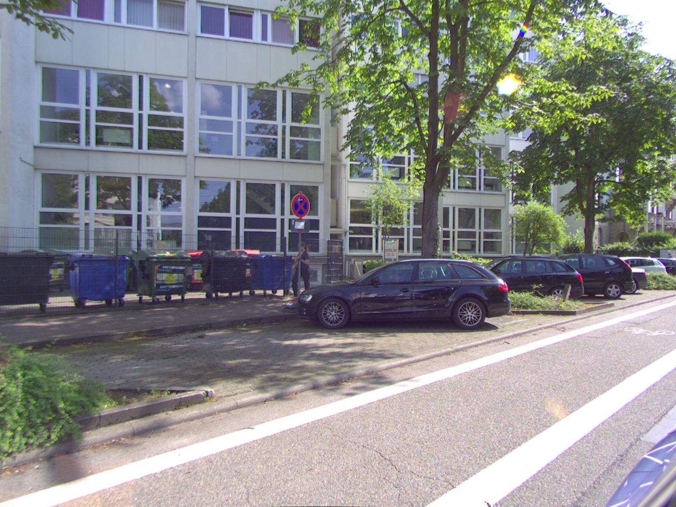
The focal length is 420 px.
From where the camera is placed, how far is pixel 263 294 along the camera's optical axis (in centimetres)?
1358

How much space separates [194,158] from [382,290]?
1060 centimetres

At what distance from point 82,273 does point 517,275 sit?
12311mm

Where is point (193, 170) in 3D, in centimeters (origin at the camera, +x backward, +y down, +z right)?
(-1600, -309, -561)

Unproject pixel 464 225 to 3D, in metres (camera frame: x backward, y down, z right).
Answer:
(-29.95, -1.89, 8.85)

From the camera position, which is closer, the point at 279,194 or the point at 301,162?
the point at 301,162

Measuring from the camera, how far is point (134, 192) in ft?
50.8

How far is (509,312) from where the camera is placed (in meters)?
10.9

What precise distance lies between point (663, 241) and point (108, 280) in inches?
1533

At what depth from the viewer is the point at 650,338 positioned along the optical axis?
7.92 metres

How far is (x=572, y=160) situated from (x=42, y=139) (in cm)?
2080

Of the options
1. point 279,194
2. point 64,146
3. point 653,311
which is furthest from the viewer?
point 279,194

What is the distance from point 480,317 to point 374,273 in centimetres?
227

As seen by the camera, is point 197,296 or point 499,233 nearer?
point 197,296

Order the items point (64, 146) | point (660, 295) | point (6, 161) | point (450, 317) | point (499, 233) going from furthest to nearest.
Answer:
point (499, 233)
point (660, 295)
point (64, 146)
point (6, 161)
point (450, 317)

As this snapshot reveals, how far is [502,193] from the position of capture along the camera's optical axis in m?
26.1

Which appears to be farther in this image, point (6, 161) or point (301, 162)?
point (301, 162)

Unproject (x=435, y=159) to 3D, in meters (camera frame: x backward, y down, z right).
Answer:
(-11.82, -2.51, 2.72)

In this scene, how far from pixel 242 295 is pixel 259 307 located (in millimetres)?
1801

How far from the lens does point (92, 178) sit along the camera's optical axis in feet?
49.5

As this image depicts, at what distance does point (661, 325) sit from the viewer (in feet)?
30.6

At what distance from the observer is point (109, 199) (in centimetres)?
1974

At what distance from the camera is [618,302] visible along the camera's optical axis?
13572mm
